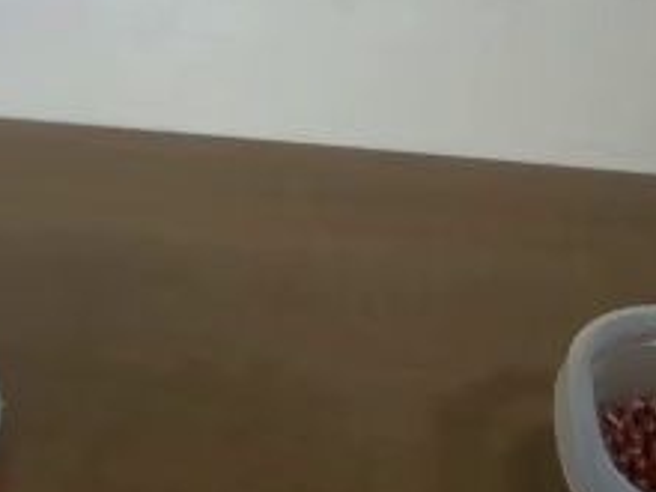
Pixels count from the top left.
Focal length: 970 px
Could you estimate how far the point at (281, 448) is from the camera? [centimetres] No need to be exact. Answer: ~37 cm
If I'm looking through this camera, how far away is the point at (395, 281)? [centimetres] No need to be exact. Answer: ~48 cm
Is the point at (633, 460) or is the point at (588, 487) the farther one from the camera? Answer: The point at (633, 460)
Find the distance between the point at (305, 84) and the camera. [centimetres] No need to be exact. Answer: ~62 cm
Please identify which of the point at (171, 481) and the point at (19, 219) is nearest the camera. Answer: The point at (171, 481)
